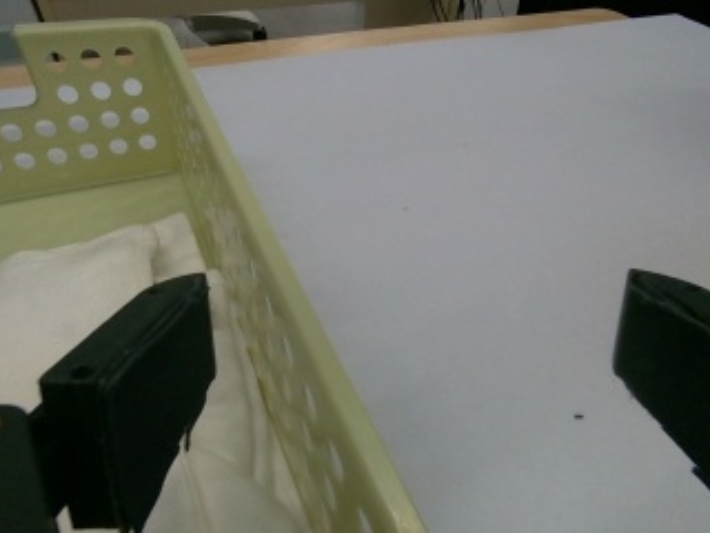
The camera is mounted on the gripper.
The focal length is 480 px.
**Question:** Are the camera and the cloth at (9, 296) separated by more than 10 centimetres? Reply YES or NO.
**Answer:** YES

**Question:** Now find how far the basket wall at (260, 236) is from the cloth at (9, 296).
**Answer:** approx. 12.2 centimetres

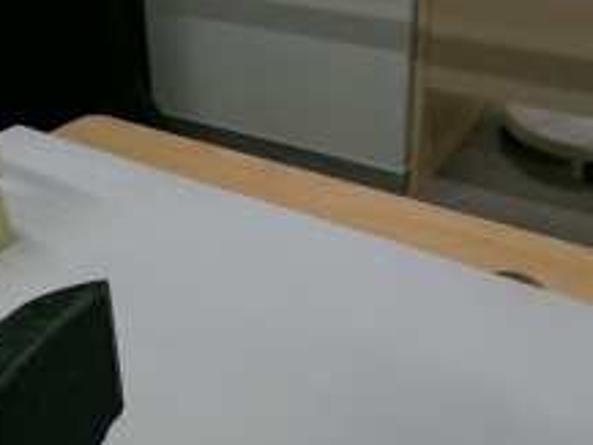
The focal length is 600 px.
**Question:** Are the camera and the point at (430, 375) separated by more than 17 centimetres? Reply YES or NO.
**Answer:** YES

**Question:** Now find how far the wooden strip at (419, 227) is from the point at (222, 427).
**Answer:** approx. 25.7 centimetres

